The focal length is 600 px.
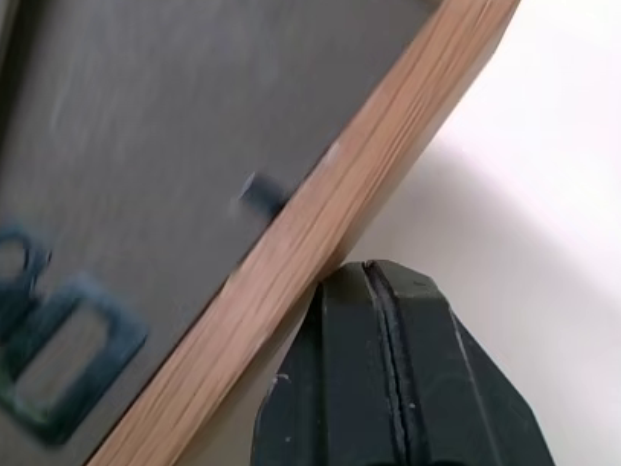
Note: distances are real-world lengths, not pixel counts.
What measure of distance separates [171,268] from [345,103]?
37 mm

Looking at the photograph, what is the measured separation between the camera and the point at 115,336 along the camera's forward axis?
8.7 cm

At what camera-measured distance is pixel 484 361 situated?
0.070 m

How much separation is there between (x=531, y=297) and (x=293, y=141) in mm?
78

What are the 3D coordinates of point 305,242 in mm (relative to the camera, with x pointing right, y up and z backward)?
(-1, -1, -86)

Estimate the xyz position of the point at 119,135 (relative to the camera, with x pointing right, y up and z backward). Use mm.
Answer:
(-31, 16, -98)

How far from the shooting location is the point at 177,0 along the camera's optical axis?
0.103 meters

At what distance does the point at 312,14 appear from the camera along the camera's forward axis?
0.100 m

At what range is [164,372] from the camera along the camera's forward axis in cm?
8.4

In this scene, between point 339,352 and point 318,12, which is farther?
point 318,12

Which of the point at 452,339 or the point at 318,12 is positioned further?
the point at 318,12

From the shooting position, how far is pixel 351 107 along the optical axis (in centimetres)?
9.3

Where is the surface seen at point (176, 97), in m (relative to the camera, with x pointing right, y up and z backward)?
(-0.022, 0.022, -0.099)

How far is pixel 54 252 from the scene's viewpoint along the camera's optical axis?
93 mm

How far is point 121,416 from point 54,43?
64 mm

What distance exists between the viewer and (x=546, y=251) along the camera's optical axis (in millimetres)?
146

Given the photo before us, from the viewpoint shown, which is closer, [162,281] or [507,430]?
[507,430]

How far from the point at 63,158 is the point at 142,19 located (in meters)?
0.028

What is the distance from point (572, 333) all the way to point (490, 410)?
8.4cm

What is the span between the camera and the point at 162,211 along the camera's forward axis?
0.305ft

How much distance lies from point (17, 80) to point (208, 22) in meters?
0.034
